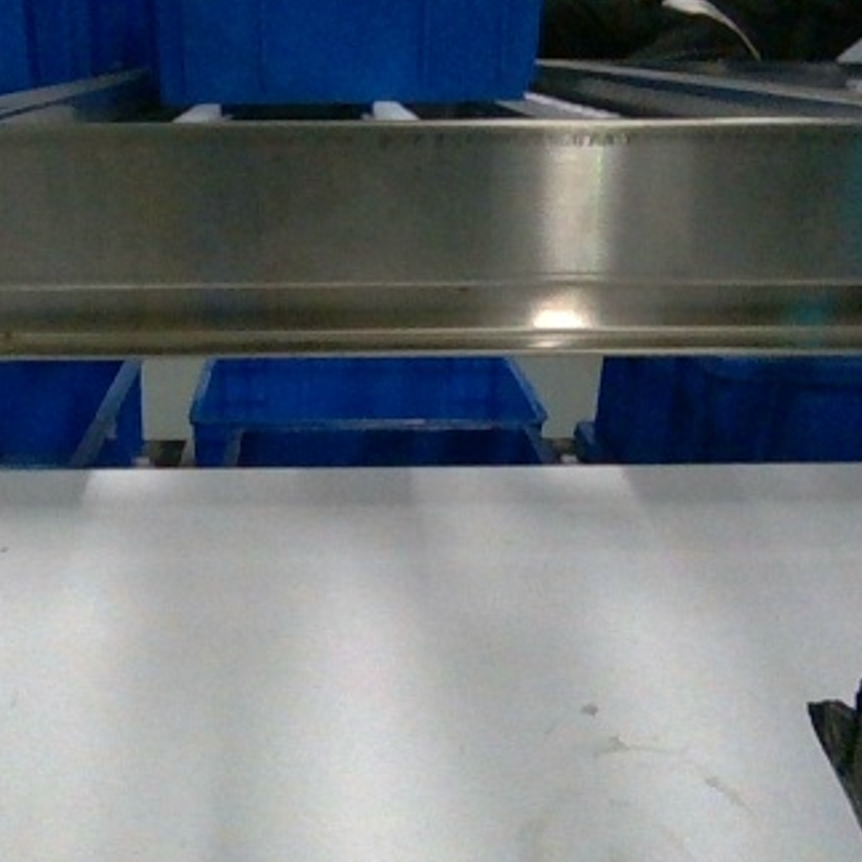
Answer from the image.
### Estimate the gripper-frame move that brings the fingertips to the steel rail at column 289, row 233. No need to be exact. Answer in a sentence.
In the gripper frame, the offset from the fingertips to the steel rail at column 289, row 233 is 2 centimeters left, 8 centimeters down and 36 centimeters forward.

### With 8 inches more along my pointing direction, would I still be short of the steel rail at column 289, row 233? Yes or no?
Yes

